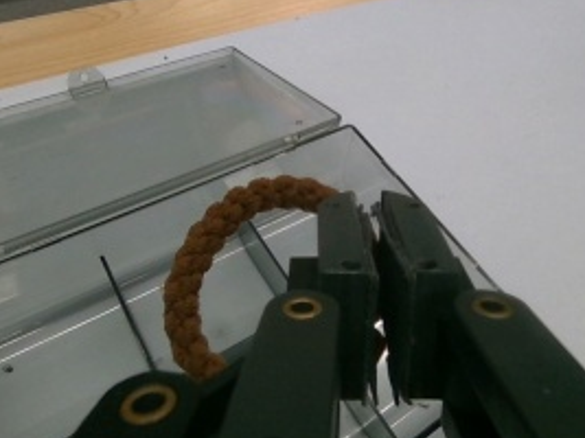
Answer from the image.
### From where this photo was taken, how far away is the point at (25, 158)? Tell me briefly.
Looks like 9.2 inches.

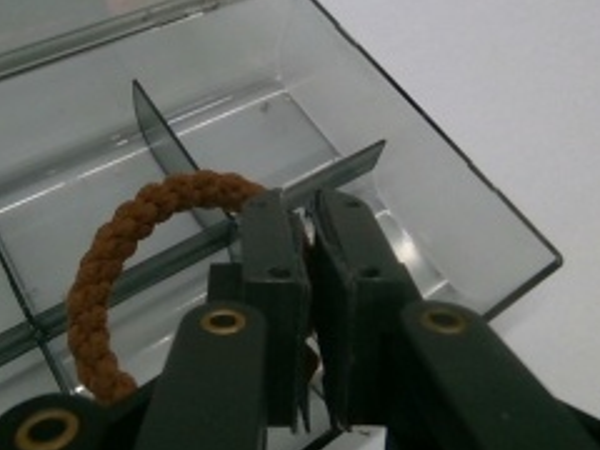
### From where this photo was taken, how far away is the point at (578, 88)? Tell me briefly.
Looks like 9.9 inches.

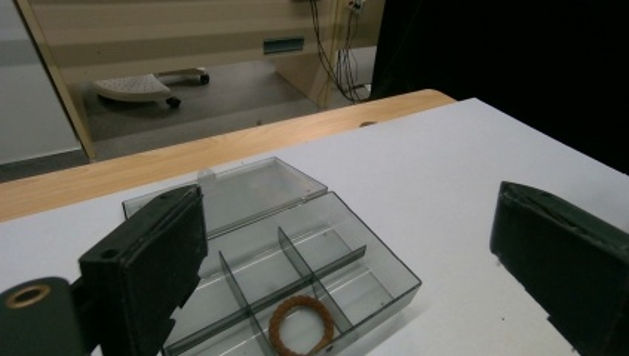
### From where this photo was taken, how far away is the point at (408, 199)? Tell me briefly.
Looks like 15.4 inches.

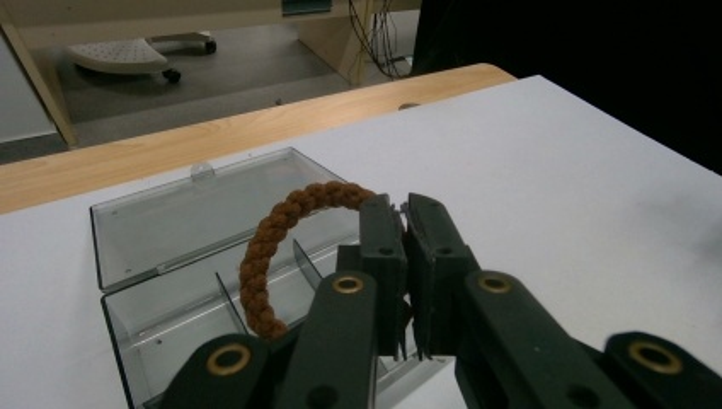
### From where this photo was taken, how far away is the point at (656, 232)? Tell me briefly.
Looks like 14.5 inches.

